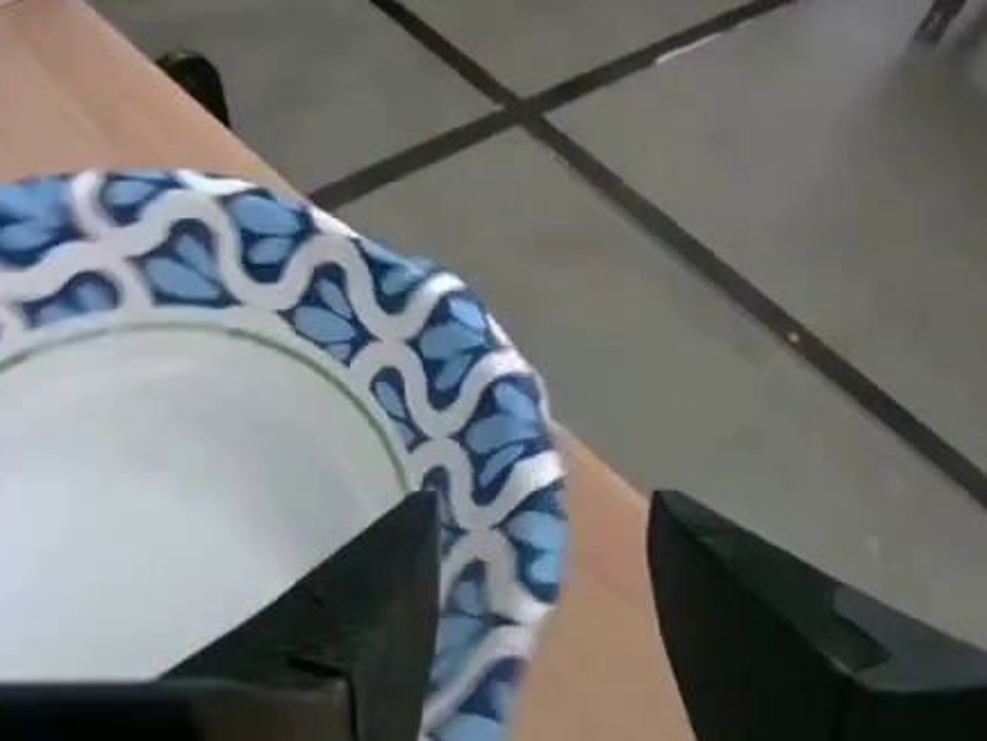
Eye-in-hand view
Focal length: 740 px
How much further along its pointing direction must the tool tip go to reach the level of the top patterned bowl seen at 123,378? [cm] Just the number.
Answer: 7.4
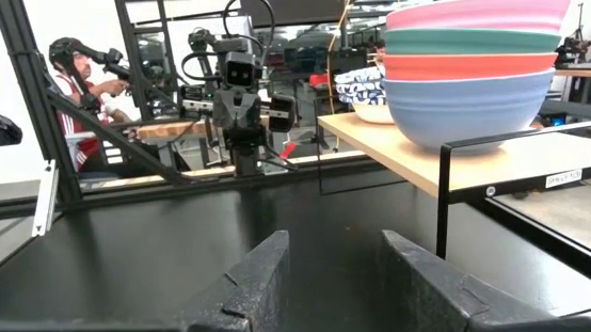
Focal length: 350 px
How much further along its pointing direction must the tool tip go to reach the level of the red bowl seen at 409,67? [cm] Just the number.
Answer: 20.9
